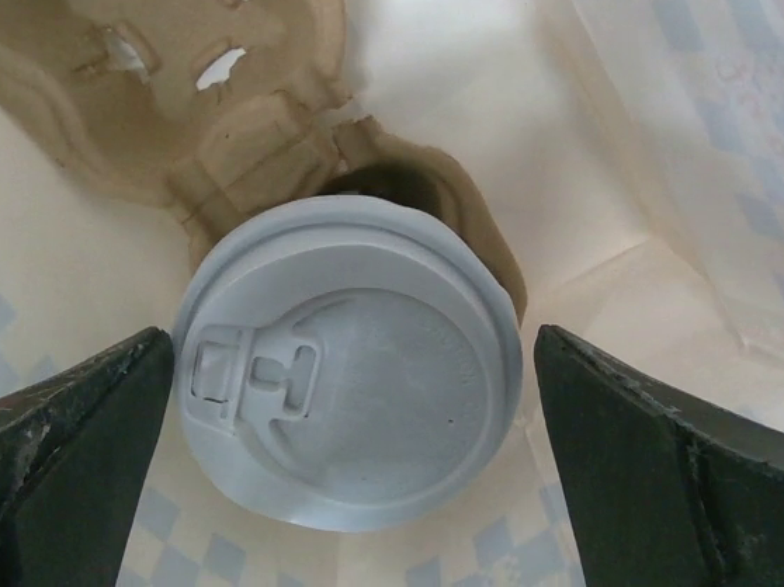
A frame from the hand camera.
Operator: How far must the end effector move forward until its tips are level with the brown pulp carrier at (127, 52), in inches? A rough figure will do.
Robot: 5 in
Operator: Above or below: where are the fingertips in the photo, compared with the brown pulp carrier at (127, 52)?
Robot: Below
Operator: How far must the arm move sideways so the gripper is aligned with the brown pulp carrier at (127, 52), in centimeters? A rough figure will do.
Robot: Left by 8 cm
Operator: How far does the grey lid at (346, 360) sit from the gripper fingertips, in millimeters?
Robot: 9 mm
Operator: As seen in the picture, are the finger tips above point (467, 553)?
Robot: Yes
